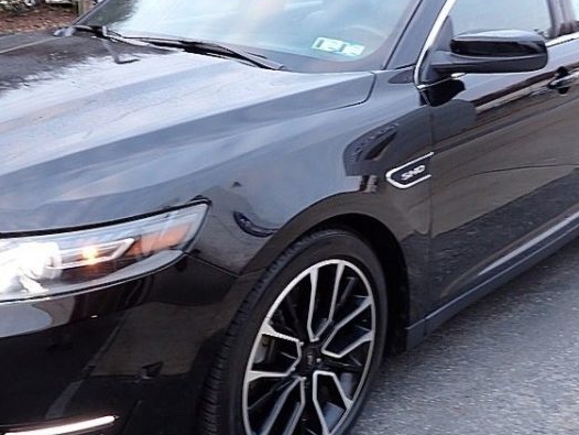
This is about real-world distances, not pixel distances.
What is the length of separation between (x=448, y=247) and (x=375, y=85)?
0.66 meters

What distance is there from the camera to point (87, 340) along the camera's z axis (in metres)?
2.05

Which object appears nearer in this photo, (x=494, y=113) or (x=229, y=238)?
(x=229, y=238)

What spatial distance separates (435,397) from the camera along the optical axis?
3.30 metres

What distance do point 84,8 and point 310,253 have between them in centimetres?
1461

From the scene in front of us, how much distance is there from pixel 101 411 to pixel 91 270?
1.16 feet

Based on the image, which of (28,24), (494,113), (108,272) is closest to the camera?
(108,272)

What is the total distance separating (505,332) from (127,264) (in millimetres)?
2251

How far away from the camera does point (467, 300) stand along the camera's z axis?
3382mm

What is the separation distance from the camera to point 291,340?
8.52ft

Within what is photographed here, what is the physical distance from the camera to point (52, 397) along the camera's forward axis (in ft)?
6.75

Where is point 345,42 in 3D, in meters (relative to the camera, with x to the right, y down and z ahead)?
(0.20, -0.65, 3.17)

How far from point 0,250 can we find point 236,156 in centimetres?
69

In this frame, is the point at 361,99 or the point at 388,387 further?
the point at 388,387

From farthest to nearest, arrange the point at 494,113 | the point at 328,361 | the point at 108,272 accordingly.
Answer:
the point at 494,113 > the point at 328,361 > the point at 108,272

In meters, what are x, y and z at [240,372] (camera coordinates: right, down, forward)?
(-0.14, 0.42, 2.39)

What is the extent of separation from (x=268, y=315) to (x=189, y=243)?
0.37 metres

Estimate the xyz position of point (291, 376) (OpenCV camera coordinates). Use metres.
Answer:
(0.00, 0.47, 2.64)

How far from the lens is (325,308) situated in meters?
2.70

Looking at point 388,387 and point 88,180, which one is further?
point 388,387

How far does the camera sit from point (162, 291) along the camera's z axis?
84.0 inches

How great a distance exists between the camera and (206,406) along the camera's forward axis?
2.35m

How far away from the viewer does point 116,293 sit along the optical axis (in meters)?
2.07
